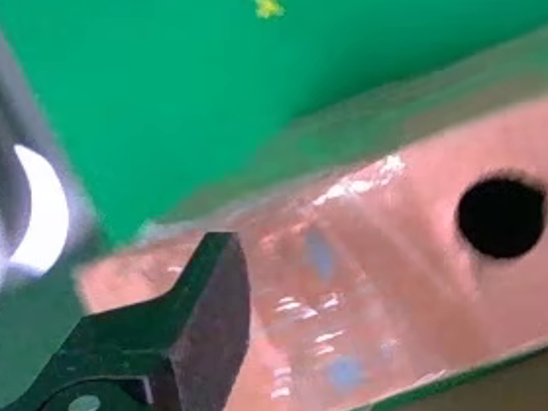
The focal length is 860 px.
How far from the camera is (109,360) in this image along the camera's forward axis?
11.9cm

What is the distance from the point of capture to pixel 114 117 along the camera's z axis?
43.8 cm

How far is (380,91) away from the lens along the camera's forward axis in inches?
14.98

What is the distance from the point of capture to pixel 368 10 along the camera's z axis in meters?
0.395

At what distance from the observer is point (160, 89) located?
42.9cm

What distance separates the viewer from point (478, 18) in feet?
1.257

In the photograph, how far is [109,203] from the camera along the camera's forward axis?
45.1 cm

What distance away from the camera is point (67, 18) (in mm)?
429
